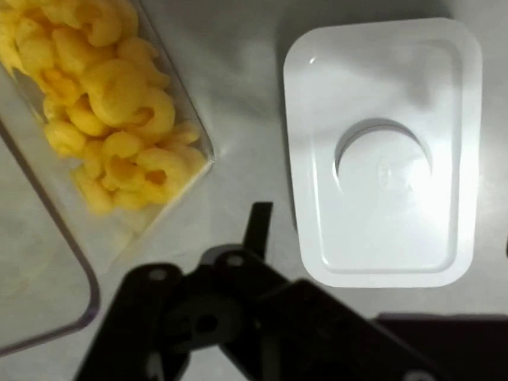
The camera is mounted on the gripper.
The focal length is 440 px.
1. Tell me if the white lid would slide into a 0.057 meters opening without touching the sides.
No.
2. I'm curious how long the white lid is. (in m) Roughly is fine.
0.18 meters.
